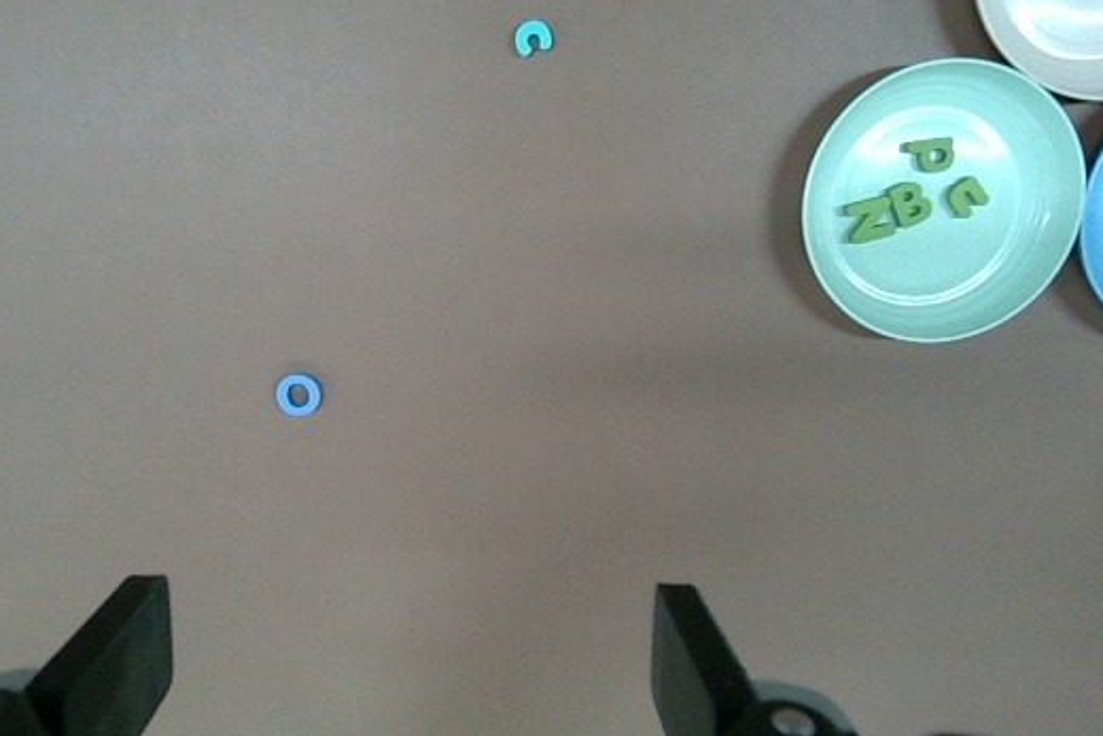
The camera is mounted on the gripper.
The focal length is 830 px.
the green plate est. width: 19.7 centimeters.
